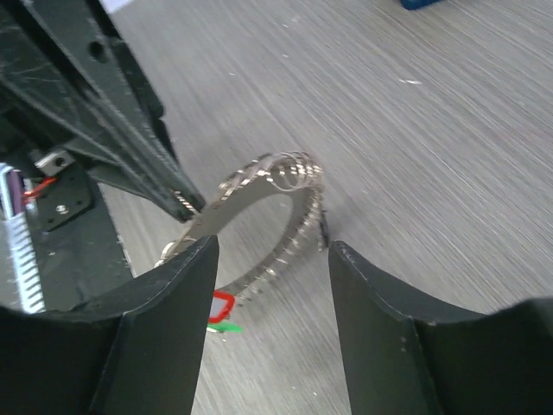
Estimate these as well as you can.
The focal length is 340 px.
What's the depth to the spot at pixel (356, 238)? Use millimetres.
Roughly 323mm.
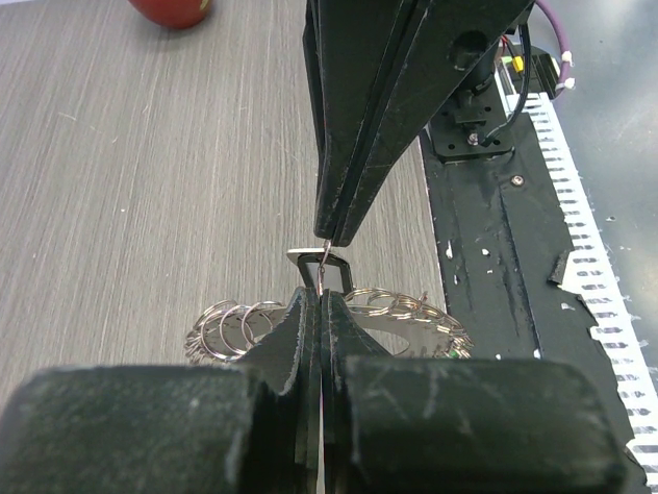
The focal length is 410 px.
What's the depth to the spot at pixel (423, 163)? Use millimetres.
Roughly 376mm.
